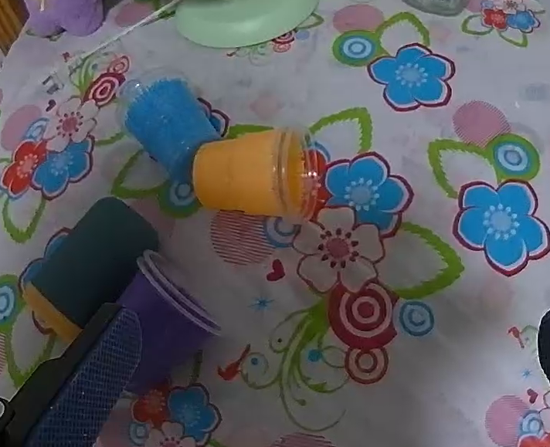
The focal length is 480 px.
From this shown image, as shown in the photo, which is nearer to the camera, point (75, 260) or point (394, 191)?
point (75, 260)

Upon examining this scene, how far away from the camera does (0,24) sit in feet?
2.001

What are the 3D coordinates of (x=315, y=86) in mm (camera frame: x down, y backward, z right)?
(-134, -450, 38)

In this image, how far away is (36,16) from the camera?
54.0cm

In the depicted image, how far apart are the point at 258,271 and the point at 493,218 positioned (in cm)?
19.1

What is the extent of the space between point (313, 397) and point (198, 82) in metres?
0.331

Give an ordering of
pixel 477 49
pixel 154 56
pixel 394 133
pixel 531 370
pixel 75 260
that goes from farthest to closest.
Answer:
pixel 154 56
pixel 477 49
pixel 394 133
pixel 75 260
pixel 531 370

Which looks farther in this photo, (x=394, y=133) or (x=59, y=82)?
(x=59, y=82)

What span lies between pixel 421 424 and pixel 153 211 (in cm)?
27.6

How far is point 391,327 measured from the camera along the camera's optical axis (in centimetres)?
32.7

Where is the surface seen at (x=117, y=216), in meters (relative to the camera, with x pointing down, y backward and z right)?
(-0.003, -0.351, -0.121)

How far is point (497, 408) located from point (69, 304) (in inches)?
12.14

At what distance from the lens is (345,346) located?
12.88 inches

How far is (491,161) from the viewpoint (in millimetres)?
375

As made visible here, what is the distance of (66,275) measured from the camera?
0.329 m

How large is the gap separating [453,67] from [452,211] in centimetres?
16.8

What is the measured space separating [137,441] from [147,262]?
135 mm

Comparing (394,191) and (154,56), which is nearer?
(394,191)

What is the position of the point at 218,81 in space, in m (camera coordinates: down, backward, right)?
(-0.145, -0.475, -0.061)

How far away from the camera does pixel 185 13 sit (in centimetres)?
52.0

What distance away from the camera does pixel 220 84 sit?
18.55 inches

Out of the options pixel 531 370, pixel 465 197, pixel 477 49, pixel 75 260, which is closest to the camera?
pixel 531 370

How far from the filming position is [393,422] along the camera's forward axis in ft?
0.968
